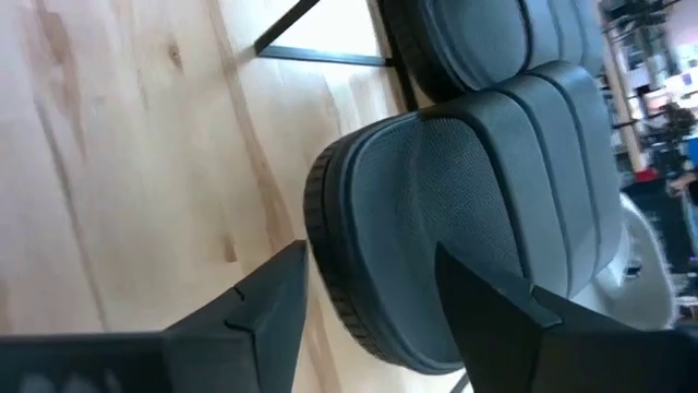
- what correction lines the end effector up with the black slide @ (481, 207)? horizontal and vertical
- 0.037 metres right; 0.006 metres up.
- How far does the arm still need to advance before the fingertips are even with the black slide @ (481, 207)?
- ~0.021 metres.
